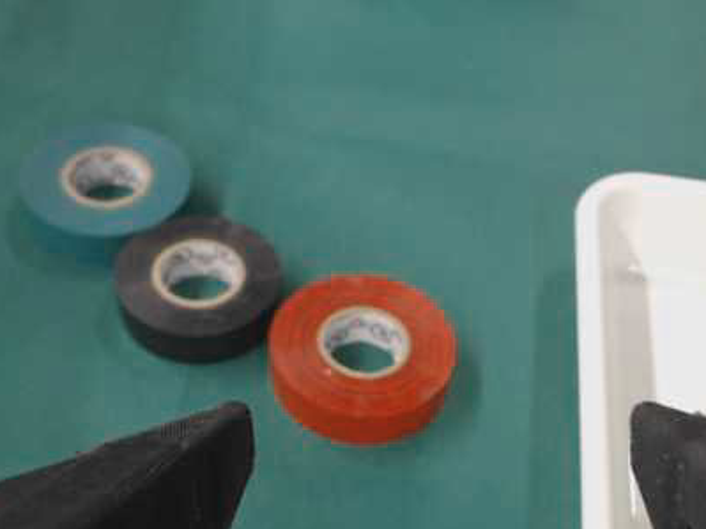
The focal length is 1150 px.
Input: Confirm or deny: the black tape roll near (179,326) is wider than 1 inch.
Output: yes
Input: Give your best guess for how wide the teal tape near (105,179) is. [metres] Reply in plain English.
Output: The teal tape near (105,179) has a width of 0.068 metres.
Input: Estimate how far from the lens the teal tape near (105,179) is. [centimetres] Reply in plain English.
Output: The distance from the camera to the teal tape near (105,179) is 50.0 centimetres.
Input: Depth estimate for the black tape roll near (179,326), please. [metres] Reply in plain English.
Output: The black tape roll near (179,326) sits 0.440 metres from the camera.
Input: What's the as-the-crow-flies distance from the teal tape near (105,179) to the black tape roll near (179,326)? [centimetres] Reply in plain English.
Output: The Euclidean distance from the teal tape near (105,179) to the black tape roll near (179,326) measures 10.2 centimetres.
